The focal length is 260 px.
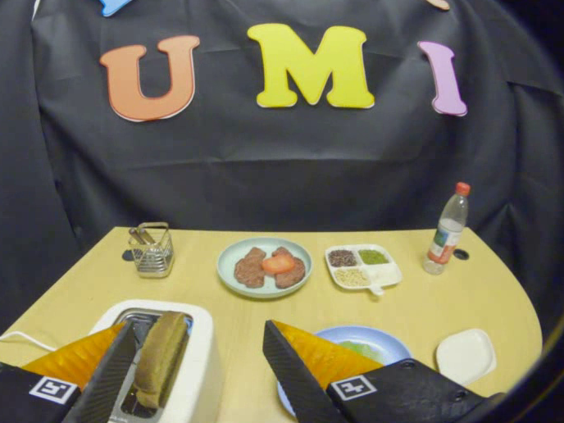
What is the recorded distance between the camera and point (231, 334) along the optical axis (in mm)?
389

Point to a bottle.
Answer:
(447, 231)

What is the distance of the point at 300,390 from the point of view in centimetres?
8.5

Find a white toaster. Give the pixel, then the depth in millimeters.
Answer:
(179, 402), 131 millimeters

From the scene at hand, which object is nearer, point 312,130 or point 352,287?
point 352,287

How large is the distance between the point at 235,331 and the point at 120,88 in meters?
0.80

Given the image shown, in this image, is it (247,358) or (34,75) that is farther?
(34,75)

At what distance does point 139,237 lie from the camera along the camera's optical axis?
427 mm

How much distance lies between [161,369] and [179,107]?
29.70 inches

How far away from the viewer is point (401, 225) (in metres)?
0.90

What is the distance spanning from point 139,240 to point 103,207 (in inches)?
18.44

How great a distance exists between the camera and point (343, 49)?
0.65 meters

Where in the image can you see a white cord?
(42,345)

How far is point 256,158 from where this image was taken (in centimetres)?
76.6

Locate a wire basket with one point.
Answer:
[152,249]

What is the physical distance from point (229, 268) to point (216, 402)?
13.80 inches

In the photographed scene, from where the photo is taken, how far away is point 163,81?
2.086 ft

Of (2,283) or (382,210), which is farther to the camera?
(382,210)

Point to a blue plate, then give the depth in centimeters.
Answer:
(386, 343), 34.5 centimeters

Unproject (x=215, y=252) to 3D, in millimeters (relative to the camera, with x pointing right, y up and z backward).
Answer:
(-161, -115, -626)

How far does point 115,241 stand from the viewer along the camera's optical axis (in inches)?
24.66

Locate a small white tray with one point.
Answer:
[466,355]

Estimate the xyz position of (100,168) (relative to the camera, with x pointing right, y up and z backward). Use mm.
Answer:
(-560, 161, -678)
